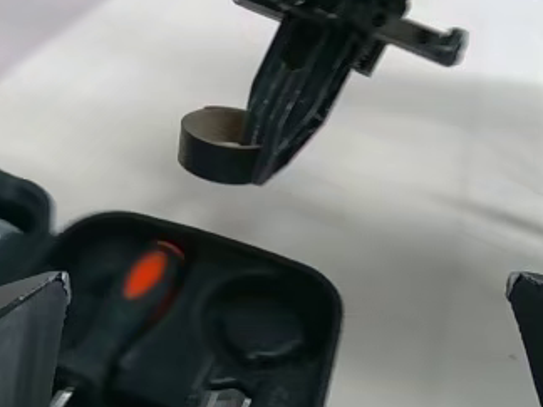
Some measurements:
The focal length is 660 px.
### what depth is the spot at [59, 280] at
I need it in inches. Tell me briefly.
Roughly 3.9 inches.

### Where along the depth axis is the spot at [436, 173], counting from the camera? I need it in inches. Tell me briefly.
Depth: 16.4 inches.

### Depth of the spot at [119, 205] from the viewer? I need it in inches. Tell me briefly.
Close to 14.2 inches.

